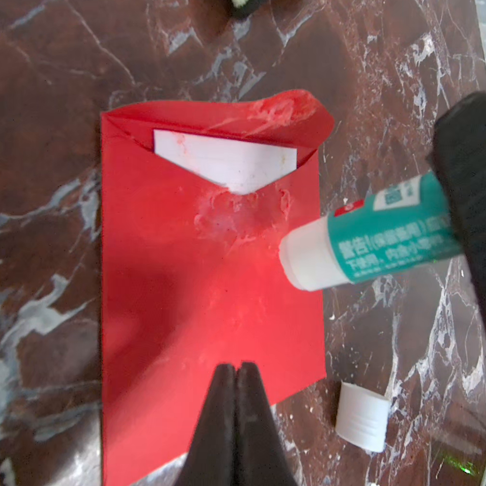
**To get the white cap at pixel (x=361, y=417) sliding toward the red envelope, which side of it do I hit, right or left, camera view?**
right

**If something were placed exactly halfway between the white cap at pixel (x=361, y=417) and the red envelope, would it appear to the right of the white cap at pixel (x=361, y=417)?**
no

